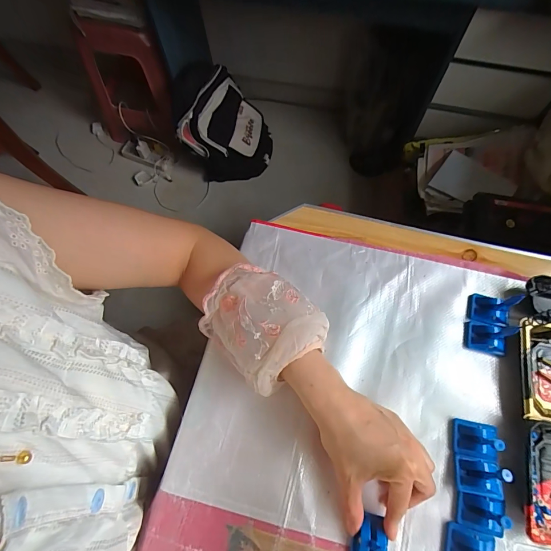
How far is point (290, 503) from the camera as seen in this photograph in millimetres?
343

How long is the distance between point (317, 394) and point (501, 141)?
3.531ft

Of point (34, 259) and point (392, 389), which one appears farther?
point (392, 389)

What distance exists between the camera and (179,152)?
1.449 meters

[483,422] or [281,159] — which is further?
[281,159]

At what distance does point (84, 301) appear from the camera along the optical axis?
29.3 cm

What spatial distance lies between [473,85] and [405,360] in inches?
36.66

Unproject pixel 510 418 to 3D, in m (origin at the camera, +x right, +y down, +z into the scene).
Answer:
(0.258, 0.157, 0.374)

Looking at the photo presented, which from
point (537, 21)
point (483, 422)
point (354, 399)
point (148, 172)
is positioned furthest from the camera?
point (148, 172)

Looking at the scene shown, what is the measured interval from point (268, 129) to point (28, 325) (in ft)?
4.823

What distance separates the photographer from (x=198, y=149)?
131.8cm

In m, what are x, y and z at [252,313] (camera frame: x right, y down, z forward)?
(-0.023, 0.038, 0.343)

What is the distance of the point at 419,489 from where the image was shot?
1.066 feet

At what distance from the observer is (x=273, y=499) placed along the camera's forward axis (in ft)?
1.125

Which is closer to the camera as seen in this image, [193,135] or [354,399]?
[354,399]

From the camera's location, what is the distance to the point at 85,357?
0.886 ft

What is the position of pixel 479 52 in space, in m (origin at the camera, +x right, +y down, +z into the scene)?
(0.517, -0.565, 0.863)

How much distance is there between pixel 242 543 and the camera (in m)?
0.332

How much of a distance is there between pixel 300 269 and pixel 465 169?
869 millimetres

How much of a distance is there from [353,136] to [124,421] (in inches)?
57.75

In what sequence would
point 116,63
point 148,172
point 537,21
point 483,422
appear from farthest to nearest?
point 148,172
point 116,63
point 537,21
point 483,422

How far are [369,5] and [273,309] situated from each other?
0.941 metres

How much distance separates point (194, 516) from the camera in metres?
0.340
